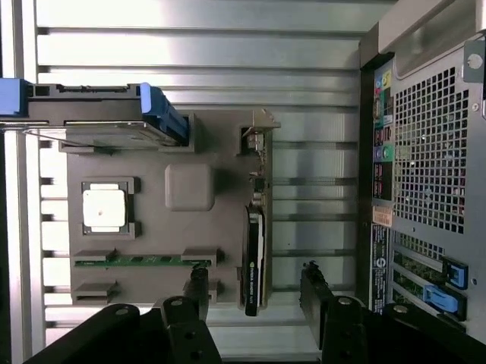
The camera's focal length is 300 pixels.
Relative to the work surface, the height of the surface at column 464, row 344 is 250 millimetres.
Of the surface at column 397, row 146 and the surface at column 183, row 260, the surface at column 397, row 146 is higher.
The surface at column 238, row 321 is 0 millimetres above the work surface.
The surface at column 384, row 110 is 37 millimetres above the work surface.
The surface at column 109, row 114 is 156 millimetres above the work surface.
